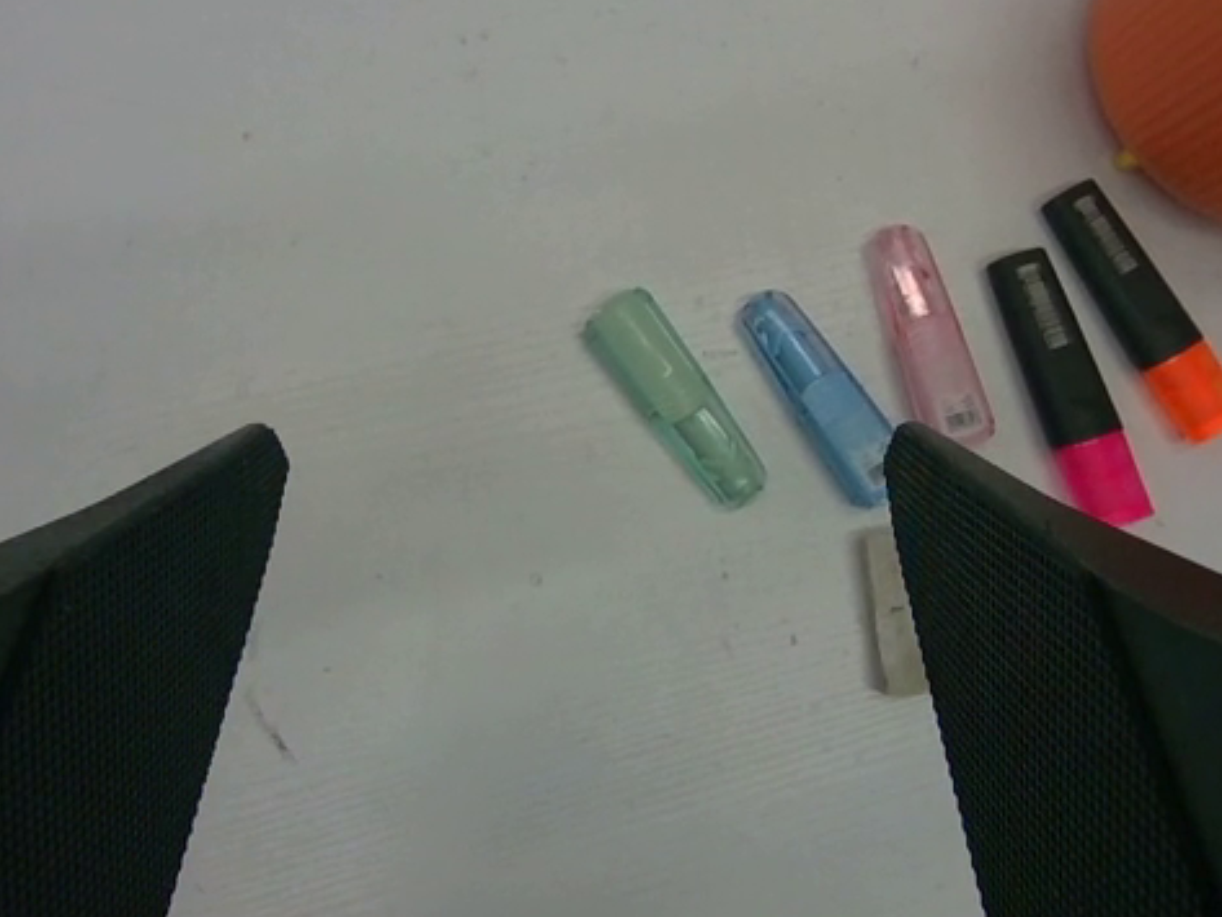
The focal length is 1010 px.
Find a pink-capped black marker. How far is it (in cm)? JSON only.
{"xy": [1068, 386], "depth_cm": 36.3}
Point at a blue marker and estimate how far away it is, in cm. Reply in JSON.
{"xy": [815, 396], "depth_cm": 35.5}
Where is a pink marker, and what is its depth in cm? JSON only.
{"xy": [928, 334], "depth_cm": 36.4}
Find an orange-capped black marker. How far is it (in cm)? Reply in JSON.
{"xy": [1145, 308], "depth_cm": 37.3}
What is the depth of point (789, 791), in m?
0.34
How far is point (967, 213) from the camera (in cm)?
38.8
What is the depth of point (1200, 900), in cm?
7.4
